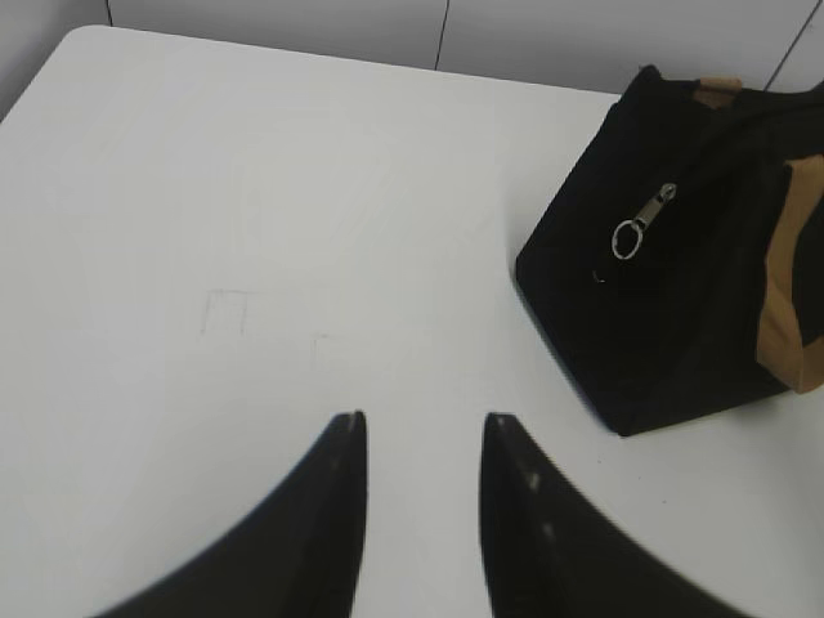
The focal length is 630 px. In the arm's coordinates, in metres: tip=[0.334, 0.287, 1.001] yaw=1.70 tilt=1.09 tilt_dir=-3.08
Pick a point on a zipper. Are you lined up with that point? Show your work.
Zipper: pixel (644, 222)
Where the gripper would land if it went straight down: below the image
Offset right in the image ≈ 0.147 m
Offset up in the image ≈ 0.224 m
Image right, in the arm's axes = (cos(yaw), sin(yaw)) = (cos(1.70), sin(1.70)) = (-0.129, 0.992)
Image up, in the arm's axes = (-sin(yaw), cos(yaw)) = (-0.992, -0.129)
Move = offset right * image right + offset up * image up = 0.147 * (-0.129, 0.992) + 0.224 * (-0.992, -0.129) = (-0.241, 0.117) m
Target = tip + move = (0.334, 0.287) + (-0.241, 0.117) = (0.093, 0.404) m
Length of the move = sqrt((-0.241)^2 + 0.117^2) = 0.268 m
Lined up (within 0.02 m)? 0.268 >= 0.02, so no
